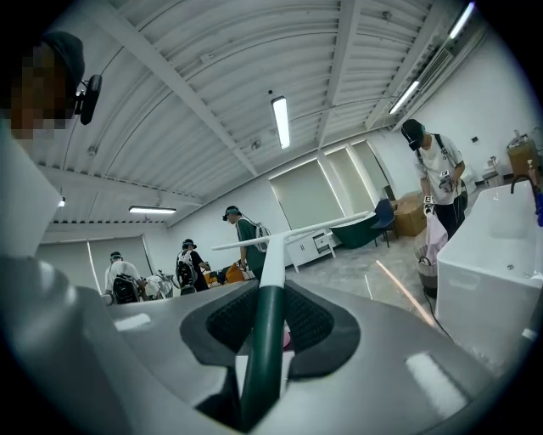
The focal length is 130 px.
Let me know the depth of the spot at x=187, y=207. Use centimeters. About 358.3 cm.
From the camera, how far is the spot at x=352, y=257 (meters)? 2.186 m.
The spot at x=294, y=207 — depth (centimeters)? It's 338.9 cm away.
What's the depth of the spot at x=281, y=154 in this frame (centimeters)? I'd estimate 308.2 cm.
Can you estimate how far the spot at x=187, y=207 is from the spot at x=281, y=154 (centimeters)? The distance is about 321.4 cm.
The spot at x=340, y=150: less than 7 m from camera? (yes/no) yes
